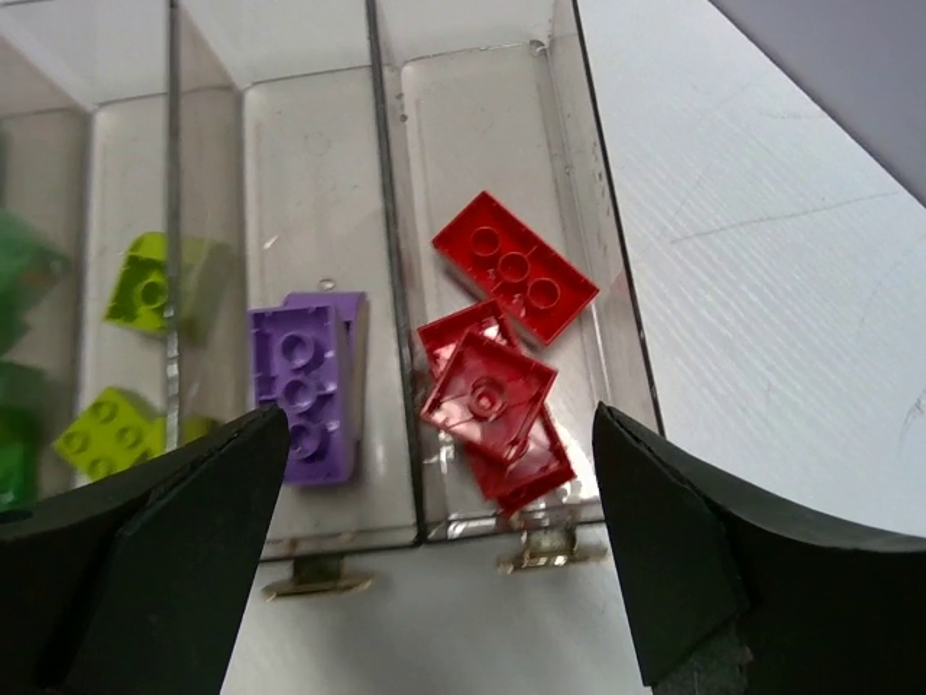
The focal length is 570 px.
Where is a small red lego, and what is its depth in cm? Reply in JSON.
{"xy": [494, 249], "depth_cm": 23.4}
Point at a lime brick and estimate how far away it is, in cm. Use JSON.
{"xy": [104, 442], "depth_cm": 22.4}
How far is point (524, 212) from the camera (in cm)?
25.8
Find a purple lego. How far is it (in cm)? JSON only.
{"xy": [300, 361], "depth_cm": 20.4}
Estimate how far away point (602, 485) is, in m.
0.141
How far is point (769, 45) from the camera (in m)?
0.269
